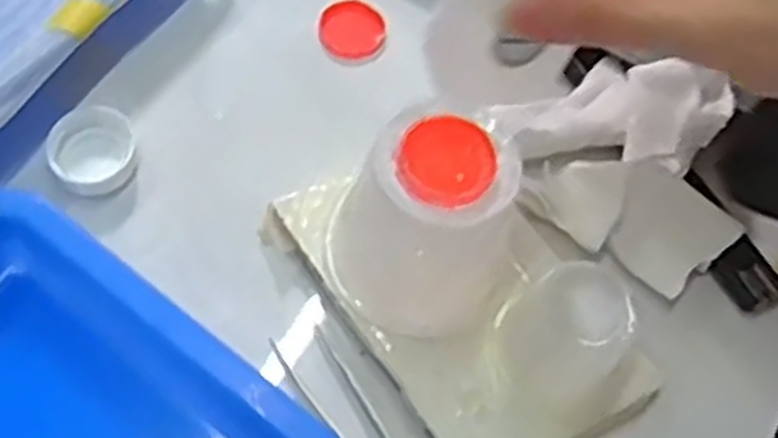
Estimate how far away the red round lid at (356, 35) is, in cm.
34.2
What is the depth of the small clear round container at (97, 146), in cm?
31.0
